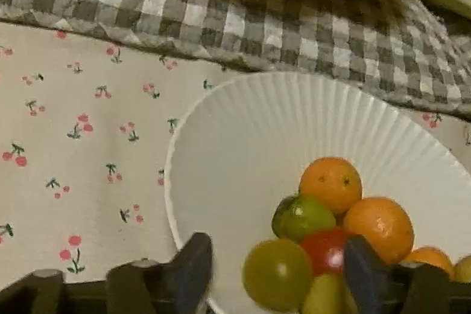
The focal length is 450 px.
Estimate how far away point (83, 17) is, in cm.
27.8
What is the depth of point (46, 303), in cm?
7.9
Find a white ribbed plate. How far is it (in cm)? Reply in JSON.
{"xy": [242, 147], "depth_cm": 24.4}
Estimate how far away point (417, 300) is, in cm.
8.7
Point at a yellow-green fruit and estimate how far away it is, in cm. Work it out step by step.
Location: (276, 275)
Endpoints: (244, 263), (310, 285)
Size in the image = √((310 − 244)² + (285 − 263)²) = 70 px
Physical size ≈ 3.0 cm
Depth = focal length × physical size ÷ size in the image = 450 × 3.0 ÷ 70 = 19.3 cm
